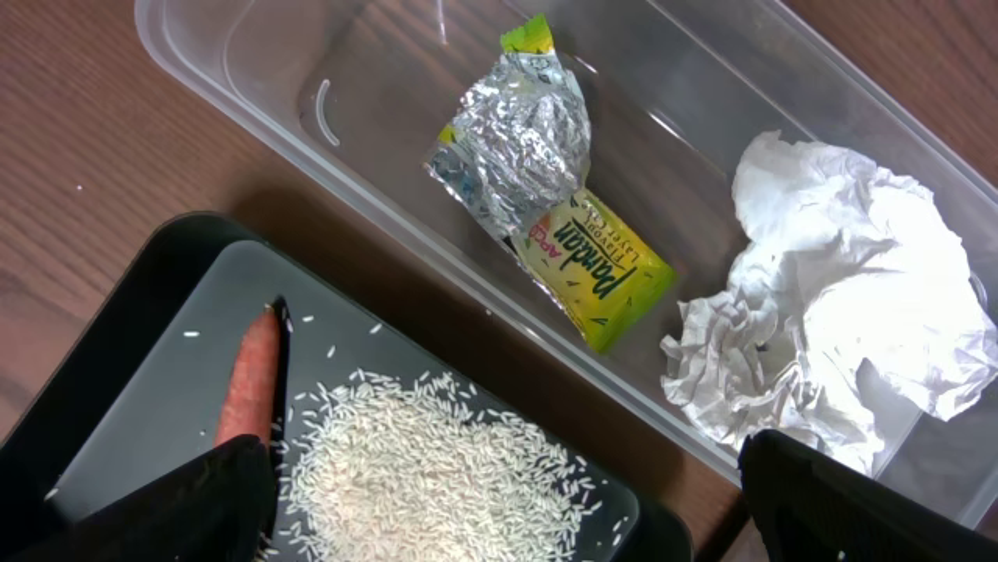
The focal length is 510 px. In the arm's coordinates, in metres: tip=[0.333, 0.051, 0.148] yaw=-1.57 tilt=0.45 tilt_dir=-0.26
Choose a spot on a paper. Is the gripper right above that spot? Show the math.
Paper: at (847, 298)
Spot straight below the gripper: (460, 343)
Offset right in the picture ≈ 0.155 m
Offset up in the picture ≈ 0.027 m
Picture right, in the arm's axes = (cos(yaw), sin(yaw)) = (cos(-1.57), sin(-1.57)) = (0.001, -1.000)
Picture up, in the arm's axes = (-sin(yaw), cos(yaw)) = (1.000, 0.001)
Move = offset right * picture right + offset up * picture up = 0.155 * (0.001, -1.000) + 0.027 * (1.000, 0.001) = (0.027, -0.155) m
New position = tip + move = (0.333, 0.051) + (0.027, -0.155) = (0.360, -0.104) m
Length of the move = sqrt(0.027^2 + (-0.155)^2) = 0.157 m
Lined up (within 0.02 m)? 0.157 >= 0.02, so no
